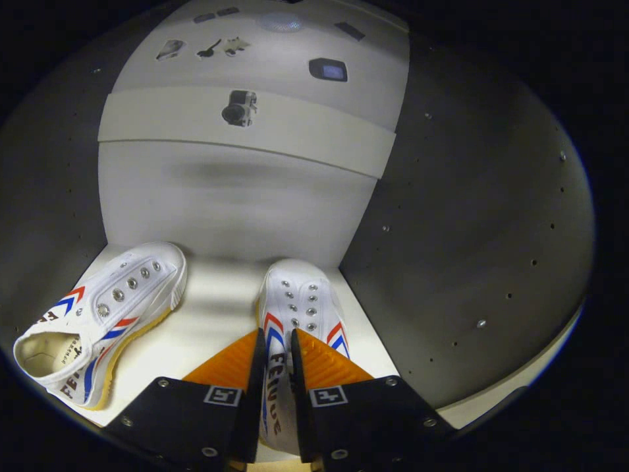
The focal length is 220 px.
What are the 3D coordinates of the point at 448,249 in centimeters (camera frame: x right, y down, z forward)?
(11.4, 1.1, 15.6)

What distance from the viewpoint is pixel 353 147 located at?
0.219 meters

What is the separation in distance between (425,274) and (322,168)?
0.528 ft

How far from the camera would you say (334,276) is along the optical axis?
0.983 ft

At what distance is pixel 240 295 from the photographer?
0.705ft

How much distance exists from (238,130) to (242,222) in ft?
0.383

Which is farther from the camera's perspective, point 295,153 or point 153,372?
point 295,153

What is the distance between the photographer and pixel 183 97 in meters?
0.140

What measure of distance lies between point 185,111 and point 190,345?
254 millimetres

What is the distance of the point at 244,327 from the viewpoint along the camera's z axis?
180mm

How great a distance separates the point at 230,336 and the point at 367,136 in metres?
0.274

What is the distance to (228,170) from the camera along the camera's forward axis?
19.8 cm

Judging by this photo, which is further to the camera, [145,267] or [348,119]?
[348,119]

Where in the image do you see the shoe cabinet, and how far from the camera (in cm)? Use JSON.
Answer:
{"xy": [224, 196], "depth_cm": 21.3}

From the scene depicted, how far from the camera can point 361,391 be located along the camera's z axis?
0.065 metres

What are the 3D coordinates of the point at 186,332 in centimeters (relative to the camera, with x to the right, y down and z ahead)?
(-11.2, 10.0, 15.0)

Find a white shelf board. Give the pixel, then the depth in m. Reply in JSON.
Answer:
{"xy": [309, 138], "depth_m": 0.202}

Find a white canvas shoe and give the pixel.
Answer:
[302,295]

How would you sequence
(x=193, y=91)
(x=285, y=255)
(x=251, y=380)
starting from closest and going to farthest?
(x=251, y=380) < (x=193, y=91) < (x=285, y=255)

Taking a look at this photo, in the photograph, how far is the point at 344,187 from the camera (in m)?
0.246
